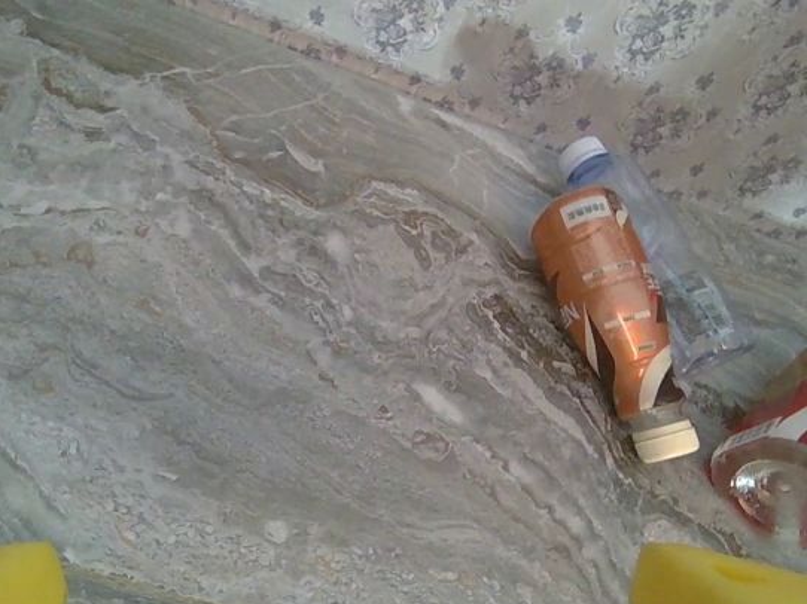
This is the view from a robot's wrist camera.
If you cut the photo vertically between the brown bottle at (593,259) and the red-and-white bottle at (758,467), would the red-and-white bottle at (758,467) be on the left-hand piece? No
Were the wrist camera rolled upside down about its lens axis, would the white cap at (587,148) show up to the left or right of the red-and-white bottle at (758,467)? Right
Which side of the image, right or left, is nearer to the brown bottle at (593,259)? Right
